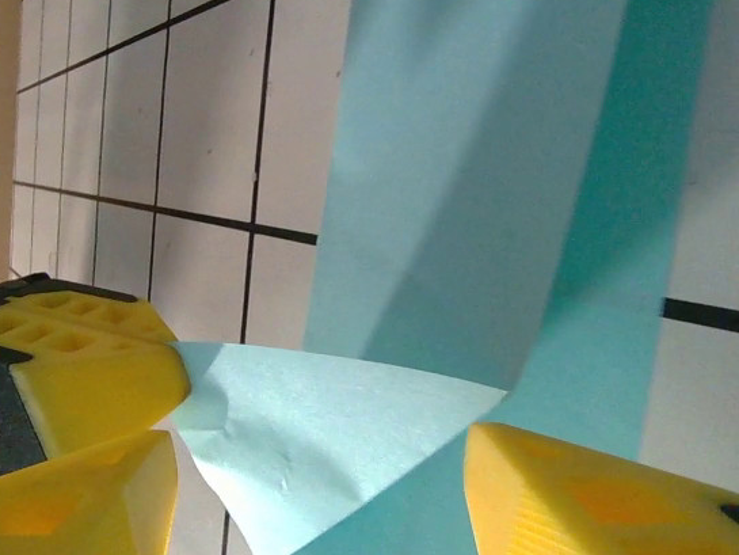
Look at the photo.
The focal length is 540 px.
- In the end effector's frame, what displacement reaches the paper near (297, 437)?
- left: 0.004 metres / down: 0.024 metres / forward: 0.028 metres
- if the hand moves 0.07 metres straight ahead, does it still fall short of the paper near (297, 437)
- no
